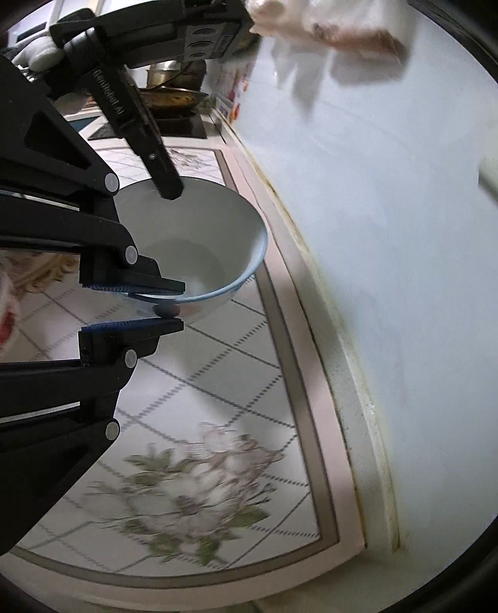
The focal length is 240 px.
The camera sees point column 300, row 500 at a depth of 16 cm.
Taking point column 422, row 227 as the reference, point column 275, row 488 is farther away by 4 cm.
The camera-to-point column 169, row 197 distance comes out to 15 cm.
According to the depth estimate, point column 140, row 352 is 8 cm from the camera.
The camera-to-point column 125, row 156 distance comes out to 44 cm.
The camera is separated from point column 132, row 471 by 15 cm.
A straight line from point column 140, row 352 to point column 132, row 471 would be 15 cm long.
